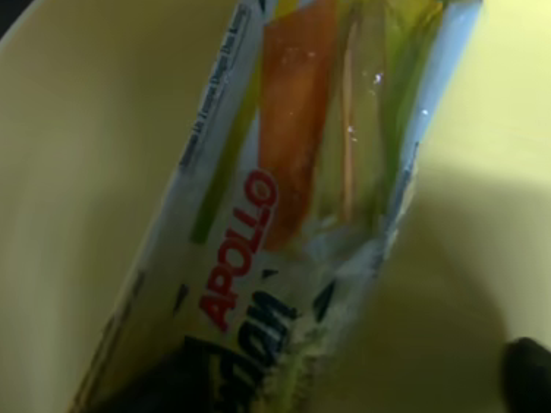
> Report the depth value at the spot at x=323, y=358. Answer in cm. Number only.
9
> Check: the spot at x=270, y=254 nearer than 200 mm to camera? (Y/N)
Y
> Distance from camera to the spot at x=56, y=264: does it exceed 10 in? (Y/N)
N
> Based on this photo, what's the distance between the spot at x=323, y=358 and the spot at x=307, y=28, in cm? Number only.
6
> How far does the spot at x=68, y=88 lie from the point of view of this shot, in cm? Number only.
11
